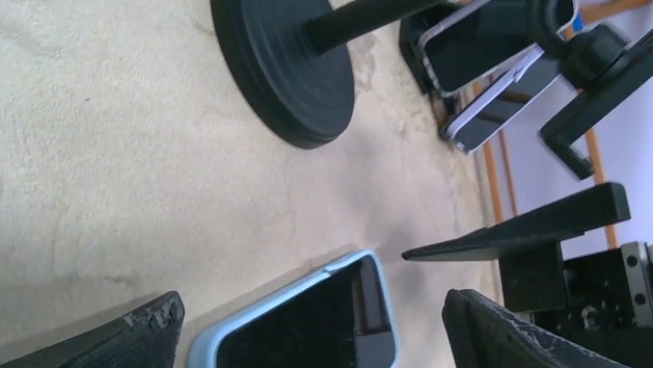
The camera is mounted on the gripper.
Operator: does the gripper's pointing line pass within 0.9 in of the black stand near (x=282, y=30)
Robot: No
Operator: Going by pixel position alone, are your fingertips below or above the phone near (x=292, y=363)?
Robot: Above
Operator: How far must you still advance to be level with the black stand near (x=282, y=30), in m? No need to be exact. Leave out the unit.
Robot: 0.14
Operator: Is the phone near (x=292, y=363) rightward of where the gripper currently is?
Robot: No
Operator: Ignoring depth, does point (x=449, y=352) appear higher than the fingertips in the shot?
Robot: No
